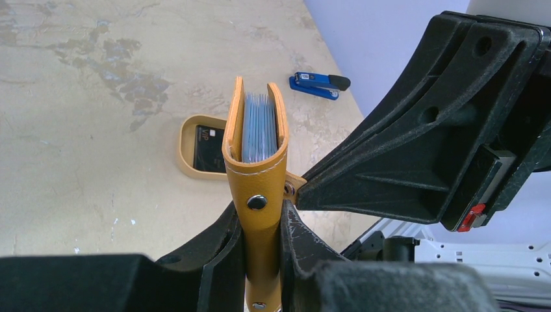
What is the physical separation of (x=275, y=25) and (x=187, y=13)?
0.228 m

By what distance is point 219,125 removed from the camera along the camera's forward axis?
49.2cm

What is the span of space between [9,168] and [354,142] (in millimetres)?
423

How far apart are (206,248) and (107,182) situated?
0.386 metres

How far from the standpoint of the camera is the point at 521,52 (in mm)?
107

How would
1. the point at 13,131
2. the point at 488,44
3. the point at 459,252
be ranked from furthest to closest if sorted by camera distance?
the point at 459,252 > the point at 13,131 > the point at 488,44

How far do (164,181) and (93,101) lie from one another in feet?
0.522

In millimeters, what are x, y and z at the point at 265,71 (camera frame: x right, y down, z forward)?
(-32, -196, 630)

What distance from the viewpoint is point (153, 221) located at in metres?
0.411

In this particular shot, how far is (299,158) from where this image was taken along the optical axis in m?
0.605

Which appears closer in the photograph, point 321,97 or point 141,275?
point 141,275

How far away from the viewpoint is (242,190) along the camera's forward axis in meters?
0.093

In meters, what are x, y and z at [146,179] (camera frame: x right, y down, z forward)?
(-0.203, 0.032, 0.424)

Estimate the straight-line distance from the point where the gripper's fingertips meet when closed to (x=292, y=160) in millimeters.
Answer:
445

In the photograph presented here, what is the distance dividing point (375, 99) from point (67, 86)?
2.207 feet

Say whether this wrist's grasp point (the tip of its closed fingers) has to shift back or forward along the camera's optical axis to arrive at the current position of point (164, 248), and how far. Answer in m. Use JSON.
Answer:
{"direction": "forward", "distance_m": 0.260}

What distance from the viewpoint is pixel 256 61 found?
62.5cm

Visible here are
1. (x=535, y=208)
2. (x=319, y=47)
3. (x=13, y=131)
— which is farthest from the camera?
(x=319, y=47)

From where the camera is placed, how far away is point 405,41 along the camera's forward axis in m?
0.660

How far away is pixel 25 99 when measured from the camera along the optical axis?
1.224 feet

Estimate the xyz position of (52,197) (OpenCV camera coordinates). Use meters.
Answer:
(-0.293, 0.050, 0.357)

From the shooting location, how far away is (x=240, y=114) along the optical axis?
0.113m

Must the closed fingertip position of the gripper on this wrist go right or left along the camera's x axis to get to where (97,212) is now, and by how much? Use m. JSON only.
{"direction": "left", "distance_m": 0.241}

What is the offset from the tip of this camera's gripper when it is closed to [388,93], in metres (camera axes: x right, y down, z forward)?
(0.067, -0.060, 0.004)

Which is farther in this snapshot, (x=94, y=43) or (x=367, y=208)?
(x=94, y=43)

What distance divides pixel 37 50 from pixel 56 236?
26.8 centimetres

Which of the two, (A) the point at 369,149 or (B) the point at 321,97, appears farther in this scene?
(B) the point at 321,97
